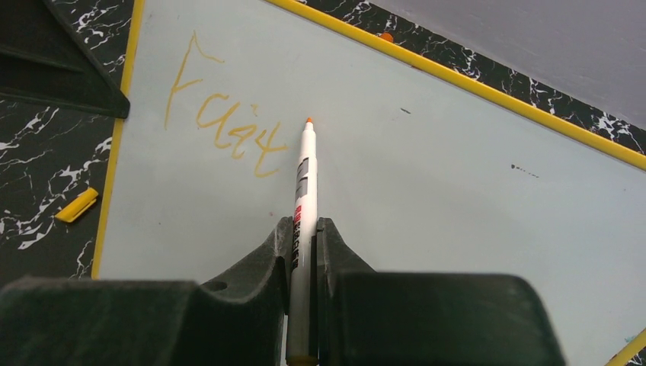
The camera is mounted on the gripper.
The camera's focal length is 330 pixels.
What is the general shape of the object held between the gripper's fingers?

Long and slender, with a tapered tip

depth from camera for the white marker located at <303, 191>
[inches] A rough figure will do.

approx. 6 in

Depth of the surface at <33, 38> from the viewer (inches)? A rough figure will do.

approx. 7 in

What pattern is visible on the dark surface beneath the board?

The dark surface has irregular white veins resembling those of marble.

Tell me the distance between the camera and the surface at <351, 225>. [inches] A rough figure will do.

approx. 8 in

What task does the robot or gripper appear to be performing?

Writing on a whiteboard

